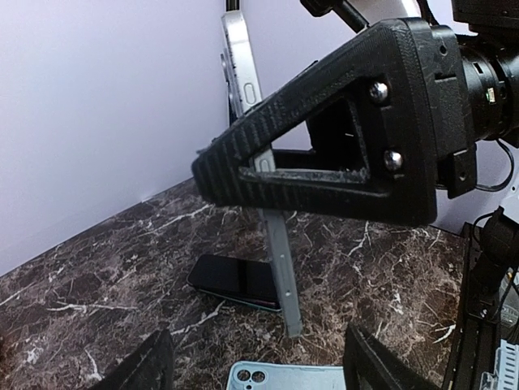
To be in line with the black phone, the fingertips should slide 23 millimeters left.
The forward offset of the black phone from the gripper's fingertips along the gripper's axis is 253 millimeters.
